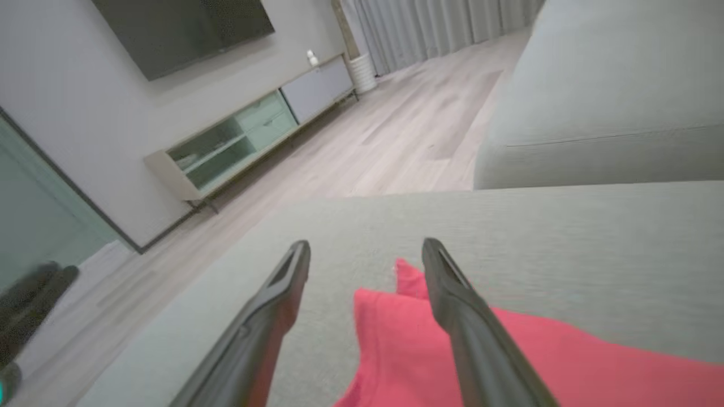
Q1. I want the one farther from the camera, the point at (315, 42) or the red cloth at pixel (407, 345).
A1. The point at (315, 42).

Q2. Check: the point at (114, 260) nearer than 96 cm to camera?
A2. No.

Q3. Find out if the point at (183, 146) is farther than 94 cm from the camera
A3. Yes.

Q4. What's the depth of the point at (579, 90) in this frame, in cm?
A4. 45.4 cm.

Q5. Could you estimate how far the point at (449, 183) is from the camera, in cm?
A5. 105.7 cm.

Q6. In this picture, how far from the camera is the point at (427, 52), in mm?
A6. 3398 mm.

